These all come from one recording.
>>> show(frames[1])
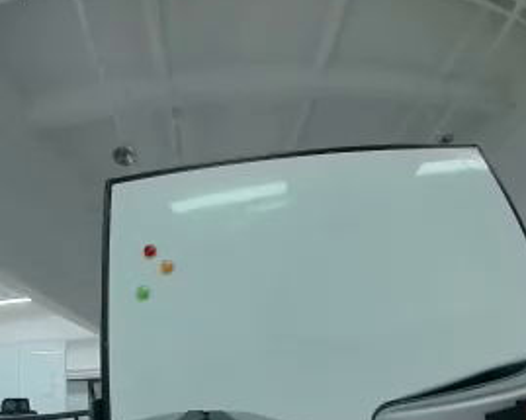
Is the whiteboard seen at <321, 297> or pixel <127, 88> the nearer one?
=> The whiteboard seen at <321, 297>
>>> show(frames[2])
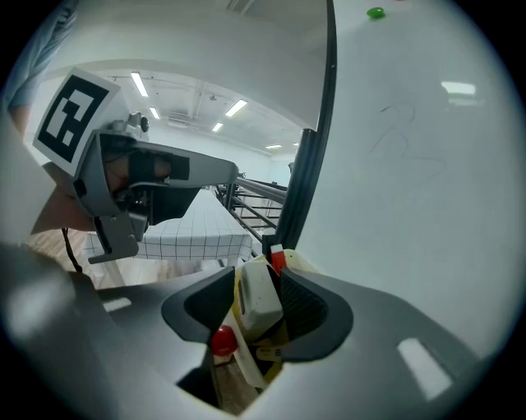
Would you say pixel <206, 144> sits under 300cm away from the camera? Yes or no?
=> No
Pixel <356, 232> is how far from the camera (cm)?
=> About 10cm
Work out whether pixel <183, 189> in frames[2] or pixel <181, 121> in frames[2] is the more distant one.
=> Pixel <181, 121> in frames[2]
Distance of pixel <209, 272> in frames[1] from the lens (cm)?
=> About 63cm
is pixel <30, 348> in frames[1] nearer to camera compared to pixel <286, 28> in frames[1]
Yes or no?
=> No
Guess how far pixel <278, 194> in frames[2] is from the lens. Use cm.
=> About 81cm
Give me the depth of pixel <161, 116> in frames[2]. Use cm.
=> About 381cm
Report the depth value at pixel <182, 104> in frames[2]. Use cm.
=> About 340cm
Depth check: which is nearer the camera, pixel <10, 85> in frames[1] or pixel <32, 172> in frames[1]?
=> Pixel <10, 85> in frames[1]
